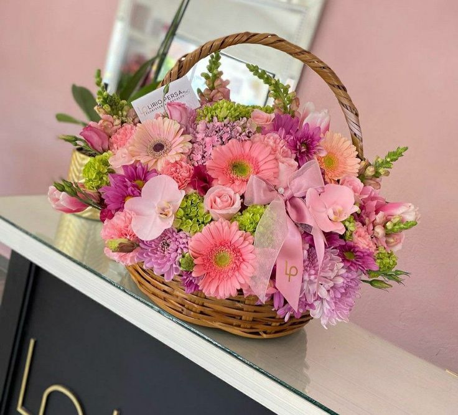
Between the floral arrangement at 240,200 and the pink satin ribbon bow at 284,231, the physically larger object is the floral arrangement.
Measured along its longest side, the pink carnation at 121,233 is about 2.7 inches.
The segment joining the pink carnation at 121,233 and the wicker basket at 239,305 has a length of 7.0 inches.
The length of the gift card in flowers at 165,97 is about 3.3 inches.
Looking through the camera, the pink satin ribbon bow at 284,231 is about 35.4 inches away.
